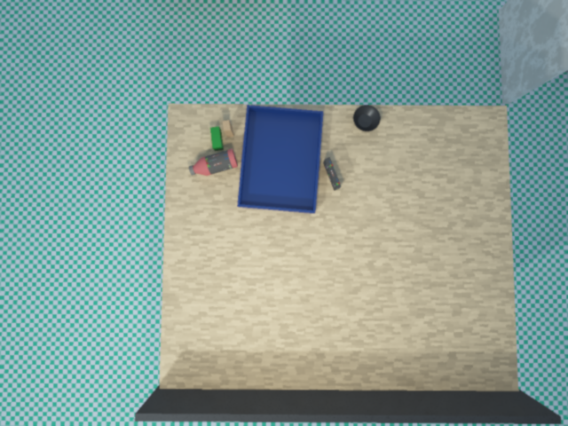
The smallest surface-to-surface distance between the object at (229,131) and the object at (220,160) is 5 cm.
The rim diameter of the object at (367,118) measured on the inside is 8 cm.
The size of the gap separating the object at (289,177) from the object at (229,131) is 4 cm.
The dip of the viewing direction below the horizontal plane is 86°.
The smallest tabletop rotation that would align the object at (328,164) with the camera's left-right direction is 69°.
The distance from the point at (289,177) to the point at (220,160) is 22 cm.
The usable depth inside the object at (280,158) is 3 cm.
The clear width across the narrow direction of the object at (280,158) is 23 cm.
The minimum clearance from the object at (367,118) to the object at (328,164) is 13 cm.
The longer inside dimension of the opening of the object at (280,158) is 31 cm.
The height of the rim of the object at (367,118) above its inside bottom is 2 cm.
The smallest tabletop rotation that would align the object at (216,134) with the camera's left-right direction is 82°.
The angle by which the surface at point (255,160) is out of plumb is 90°.
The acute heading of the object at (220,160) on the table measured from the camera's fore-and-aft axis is 73°.
